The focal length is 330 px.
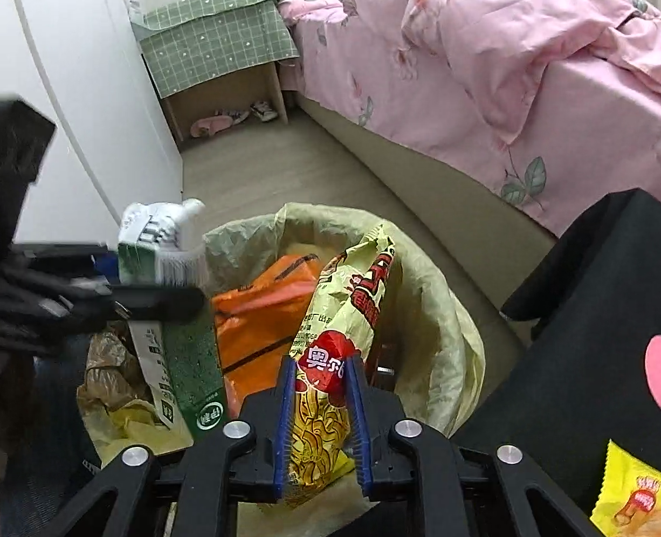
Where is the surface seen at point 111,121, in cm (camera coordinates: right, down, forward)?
(-52.4, -36.6, 62.3)

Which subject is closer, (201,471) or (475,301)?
(201,471)

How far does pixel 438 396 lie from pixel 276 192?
3.642 feet

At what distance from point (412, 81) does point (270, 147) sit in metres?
0.931

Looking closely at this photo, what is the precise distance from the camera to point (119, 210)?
57.8 cm

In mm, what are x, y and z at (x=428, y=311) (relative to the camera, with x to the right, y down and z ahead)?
(52, 23, 171)

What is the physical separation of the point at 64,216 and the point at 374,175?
0.965 m

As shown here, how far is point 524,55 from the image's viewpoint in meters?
0.310

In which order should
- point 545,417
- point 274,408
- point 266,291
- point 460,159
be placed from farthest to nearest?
1. point 460,159
2. point 266,291
3. point 545,417
4. point 274,408

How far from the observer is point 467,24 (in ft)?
1.085

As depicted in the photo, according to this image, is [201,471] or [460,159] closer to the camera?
[201,471]

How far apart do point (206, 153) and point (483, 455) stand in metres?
1.716

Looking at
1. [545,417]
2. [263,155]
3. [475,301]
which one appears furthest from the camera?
[263,155]

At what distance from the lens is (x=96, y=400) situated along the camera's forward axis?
0.146m

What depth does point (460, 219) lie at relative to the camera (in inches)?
27.17

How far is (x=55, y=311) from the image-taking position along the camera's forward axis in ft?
0.287

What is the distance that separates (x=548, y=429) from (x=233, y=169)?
1.442 meters

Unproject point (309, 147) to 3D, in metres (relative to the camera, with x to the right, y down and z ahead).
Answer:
(-0.088, -0.514, 1.357)

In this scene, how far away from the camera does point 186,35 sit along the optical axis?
1.090 meters

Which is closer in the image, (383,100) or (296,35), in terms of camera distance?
(383,100)

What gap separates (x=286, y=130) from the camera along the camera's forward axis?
1.534 m

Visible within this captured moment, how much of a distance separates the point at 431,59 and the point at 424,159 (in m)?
0.250

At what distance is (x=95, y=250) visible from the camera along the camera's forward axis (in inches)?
6.72
